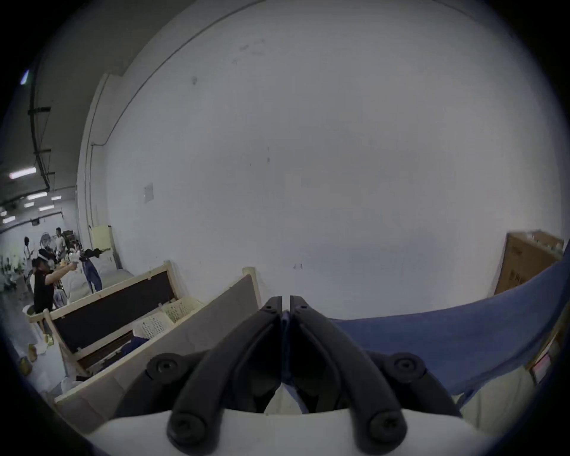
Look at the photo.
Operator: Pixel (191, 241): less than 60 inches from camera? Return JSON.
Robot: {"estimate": true}
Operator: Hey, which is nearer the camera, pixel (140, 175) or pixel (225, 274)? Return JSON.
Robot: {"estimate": "pixel (225, 274)"}
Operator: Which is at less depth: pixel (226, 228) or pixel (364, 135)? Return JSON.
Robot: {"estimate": "pixel (364, 135)"}
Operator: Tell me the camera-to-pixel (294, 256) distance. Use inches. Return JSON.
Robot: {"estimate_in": 32.2}
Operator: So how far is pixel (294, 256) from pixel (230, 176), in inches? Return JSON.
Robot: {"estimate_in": 21.7}
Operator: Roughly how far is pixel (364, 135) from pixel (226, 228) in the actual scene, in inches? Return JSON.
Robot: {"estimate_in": 33.5}
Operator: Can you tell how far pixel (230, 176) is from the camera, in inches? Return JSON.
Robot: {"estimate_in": 34.1}
